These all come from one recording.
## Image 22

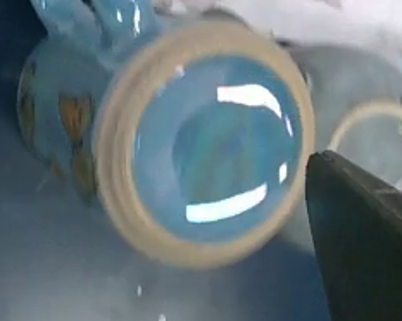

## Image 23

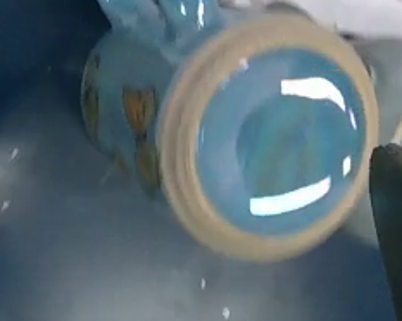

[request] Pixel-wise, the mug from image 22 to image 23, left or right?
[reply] Right.
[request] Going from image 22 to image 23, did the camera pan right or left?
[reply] Left.
